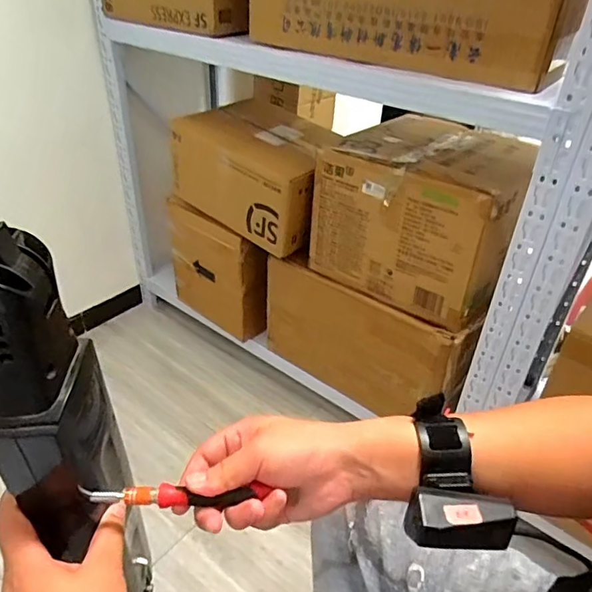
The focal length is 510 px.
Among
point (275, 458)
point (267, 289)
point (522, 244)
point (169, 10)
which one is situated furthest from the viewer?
point (267, 289)

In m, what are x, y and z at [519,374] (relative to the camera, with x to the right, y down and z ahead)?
(0.419, 0.148, 0.954)

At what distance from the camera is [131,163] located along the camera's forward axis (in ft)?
5.00

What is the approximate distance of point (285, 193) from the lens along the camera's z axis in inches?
42.76

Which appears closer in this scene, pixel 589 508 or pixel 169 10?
pixel 589 508

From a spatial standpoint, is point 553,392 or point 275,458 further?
point 553,392

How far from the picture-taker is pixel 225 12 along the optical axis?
102.2cm

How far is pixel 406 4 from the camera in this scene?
0.84 metres

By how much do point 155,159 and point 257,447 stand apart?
54.57 inches

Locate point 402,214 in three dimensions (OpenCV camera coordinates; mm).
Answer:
(206, -157, 981)

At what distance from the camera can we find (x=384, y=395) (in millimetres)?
1180

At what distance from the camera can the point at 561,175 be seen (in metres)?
0.77

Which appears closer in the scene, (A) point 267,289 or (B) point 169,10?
(B) point 169,10

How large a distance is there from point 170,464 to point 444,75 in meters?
1.08

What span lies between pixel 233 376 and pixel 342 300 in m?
0.51

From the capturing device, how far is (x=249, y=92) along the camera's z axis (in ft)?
5.17

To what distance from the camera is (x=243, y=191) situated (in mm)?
1152

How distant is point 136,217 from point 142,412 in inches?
24.56

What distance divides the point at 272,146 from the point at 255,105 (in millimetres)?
231

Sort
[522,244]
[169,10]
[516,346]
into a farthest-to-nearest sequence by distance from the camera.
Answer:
[169,10] → [516,346] → [522,244]

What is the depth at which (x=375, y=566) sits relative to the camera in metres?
0.62

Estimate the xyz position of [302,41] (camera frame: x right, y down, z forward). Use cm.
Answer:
(1.3, -48.0, 95.8)

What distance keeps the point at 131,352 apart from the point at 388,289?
910mm
